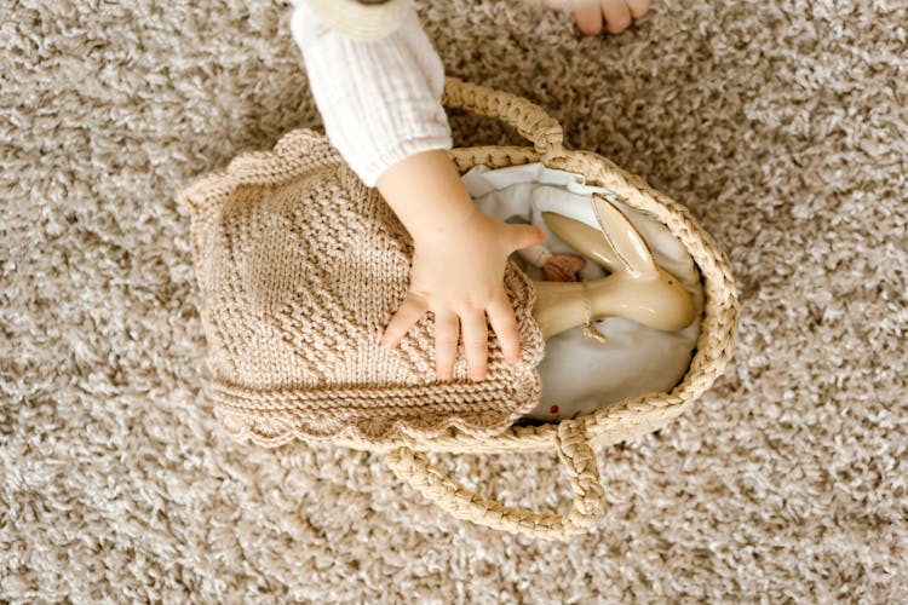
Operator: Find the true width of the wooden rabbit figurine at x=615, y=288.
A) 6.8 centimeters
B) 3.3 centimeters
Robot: A
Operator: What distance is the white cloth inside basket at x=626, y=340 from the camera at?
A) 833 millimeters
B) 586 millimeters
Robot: A
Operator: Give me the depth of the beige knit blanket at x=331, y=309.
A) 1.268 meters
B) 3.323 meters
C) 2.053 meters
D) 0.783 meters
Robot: D
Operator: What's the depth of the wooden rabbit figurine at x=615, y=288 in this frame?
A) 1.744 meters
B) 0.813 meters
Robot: B
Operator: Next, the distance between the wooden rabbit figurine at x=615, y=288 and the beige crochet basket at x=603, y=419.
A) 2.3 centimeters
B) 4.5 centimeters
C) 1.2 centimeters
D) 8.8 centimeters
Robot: D
